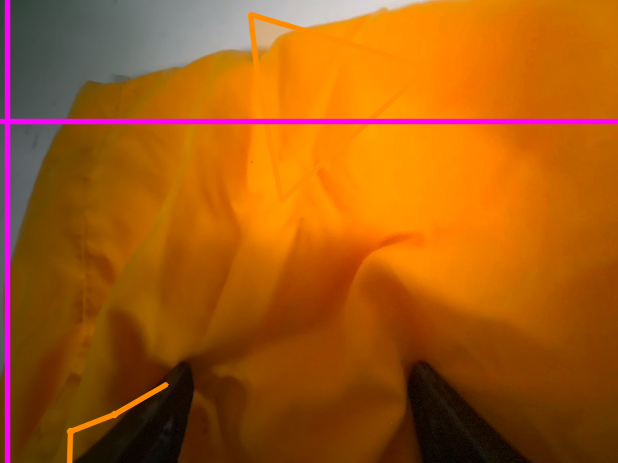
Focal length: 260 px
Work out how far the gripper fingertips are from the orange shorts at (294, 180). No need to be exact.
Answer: Around 0.07 metres to the orange shorts at (294, 180).
